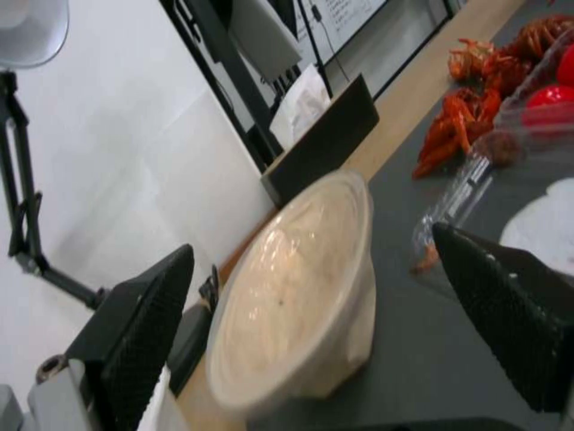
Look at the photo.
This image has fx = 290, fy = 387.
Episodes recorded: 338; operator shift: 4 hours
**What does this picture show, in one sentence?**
A robot gripper's view of a table with a cream-coloured bowl, a dark mat, some clear plastic, and reddish crayfish-like objects, with a black lamp arm against a white wall.

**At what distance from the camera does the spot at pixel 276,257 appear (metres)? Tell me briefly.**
Somewhere near 0.298 m.

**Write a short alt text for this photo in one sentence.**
A tilted view between two black gripper fingers shows a pale bowl on a dark mat, with red crayfish-like items nearby.

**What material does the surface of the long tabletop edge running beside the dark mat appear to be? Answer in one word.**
Wood

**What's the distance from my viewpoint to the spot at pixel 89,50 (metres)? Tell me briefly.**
Somewhere near 0.500 m.

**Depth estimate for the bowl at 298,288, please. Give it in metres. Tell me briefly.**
Looks like 0.274 m.

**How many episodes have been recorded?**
338 episodes

